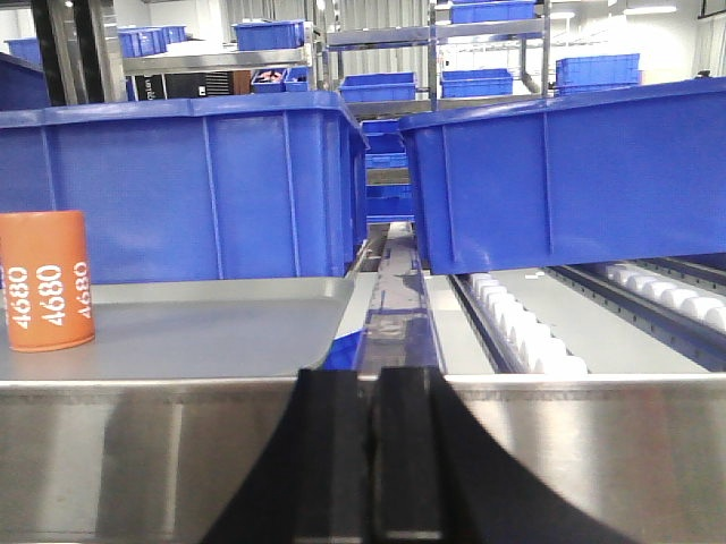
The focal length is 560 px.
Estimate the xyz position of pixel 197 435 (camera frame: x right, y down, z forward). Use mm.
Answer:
(-64, 71, 219)

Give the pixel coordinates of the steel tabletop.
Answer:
[205,329]

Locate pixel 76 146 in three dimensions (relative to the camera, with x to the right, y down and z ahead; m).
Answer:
(-0.236, -0.089, 0.468)

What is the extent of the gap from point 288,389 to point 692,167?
50.6 centimetres

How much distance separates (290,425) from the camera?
0.093 m

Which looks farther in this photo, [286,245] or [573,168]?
[573,168]

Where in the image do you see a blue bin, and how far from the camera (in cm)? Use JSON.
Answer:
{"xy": [171, 193], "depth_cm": 47.1}

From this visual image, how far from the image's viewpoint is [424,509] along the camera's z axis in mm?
77

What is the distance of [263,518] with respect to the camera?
71mm

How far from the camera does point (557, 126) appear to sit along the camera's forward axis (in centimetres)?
56.5

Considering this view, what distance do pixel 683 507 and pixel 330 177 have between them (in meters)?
0.343

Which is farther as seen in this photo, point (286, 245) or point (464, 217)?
point (464, 217)

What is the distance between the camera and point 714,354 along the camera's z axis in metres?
0.348

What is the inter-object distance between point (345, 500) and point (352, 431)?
16 mm

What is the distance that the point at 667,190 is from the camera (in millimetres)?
563

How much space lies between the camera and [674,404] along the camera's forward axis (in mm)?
198

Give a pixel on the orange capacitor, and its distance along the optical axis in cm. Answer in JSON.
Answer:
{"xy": [49, 282], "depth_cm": 32.5}

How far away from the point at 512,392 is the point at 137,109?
0.378 meters

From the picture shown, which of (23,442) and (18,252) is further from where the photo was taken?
(18,252)

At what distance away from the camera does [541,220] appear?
22.83 inches
